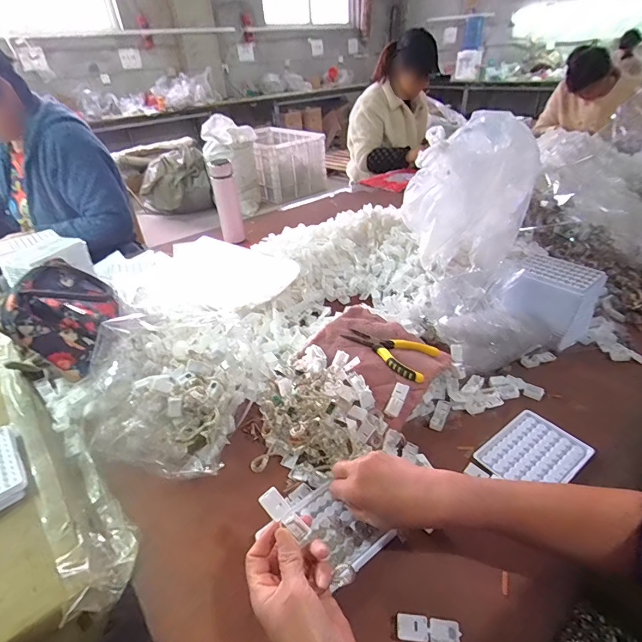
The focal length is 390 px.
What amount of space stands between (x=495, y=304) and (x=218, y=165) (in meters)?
0.803

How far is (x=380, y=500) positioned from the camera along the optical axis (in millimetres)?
381

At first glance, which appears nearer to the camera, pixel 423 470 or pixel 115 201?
pixel 423 470

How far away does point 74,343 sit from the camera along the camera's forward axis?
2.025ft

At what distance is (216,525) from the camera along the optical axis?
1.518 ft

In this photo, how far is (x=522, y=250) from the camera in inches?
36.55

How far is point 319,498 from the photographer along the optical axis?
1.536 feet

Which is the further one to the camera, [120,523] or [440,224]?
[440,224]

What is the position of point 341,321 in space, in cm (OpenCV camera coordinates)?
(3.7, 0.0, 69.7)

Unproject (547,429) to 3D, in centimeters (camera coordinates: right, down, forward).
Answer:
(32.0, 15.2, 54.6)

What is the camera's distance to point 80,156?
114.6 centimetres

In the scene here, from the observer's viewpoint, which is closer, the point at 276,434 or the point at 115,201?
the point at 276,434

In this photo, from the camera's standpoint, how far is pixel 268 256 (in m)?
0.883

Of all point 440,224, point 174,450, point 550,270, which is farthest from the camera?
point 440,224

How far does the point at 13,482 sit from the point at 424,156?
81.8 cm

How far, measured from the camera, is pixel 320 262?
0.922 m

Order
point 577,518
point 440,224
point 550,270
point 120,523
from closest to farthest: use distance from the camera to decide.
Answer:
point 577,518, point 120,523, point 550,270, point 440,224

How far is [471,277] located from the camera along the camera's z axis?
2.227ft

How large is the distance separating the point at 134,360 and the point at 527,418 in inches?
25.27

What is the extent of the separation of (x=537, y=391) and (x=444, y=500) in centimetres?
32.2

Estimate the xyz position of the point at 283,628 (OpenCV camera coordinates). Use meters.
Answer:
(-0.029, 0.237, 0.299)

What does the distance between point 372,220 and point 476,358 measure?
1.710ft

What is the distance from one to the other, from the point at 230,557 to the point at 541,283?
632 mm
